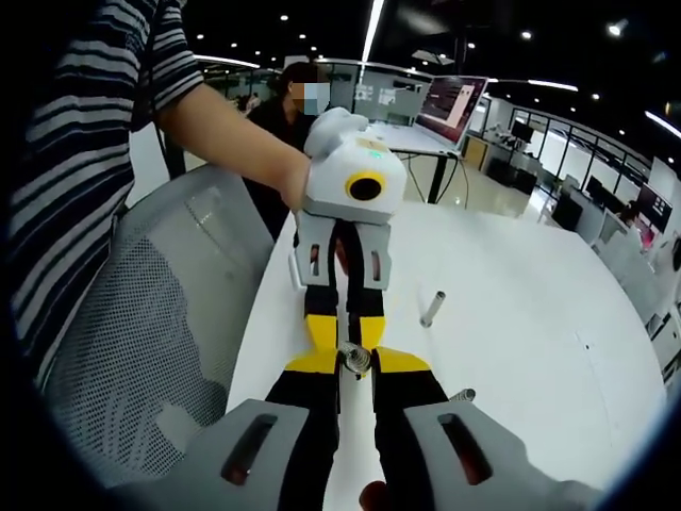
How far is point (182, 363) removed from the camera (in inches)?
6.69

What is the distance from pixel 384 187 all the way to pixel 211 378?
0.883 feet

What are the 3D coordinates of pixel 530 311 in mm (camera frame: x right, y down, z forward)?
(327, 106, 301)

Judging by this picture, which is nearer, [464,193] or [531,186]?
[464,193]

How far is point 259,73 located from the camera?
3.526 meters

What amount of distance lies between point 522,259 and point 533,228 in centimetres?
28.4

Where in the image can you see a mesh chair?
(160, 318)

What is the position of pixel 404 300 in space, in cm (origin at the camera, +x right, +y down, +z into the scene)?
(7.9, 6.8, 31.1)

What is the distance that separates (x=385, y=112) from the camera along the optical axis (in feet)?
14.799

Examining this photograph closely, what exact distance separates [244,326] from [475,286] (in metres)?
0.370

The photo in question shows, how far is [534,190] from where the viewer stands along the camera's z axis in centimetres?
362.0

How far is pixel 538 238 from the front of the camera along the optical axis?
1.744 ft

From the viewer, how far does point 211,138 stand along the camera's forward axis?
0.206 metres

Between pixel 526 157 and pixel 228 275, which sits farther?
pixel 526 157

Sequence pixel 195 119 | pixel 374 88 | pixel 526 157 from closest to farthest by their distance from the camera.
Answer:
pixel 195 119
pixel 526 157
pixel 374 88

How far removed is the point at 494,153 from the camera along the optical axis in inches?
149.49

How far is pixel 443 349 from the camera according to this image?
0.248 metres

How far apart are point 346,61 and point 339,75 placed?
0.429m
